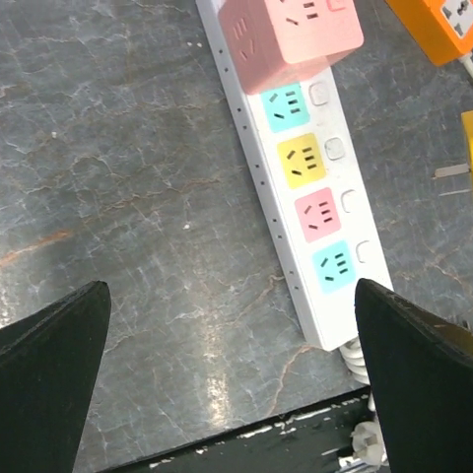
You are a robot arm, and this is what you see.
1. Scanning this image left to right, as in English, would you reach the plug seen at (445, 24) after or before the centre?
After
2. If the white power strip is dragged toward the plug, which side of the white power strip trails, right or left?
Left
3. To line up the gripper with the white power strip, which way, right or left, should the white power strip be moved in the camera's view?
Left
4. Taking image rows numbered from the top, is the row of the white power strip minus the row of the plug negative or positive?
Positive
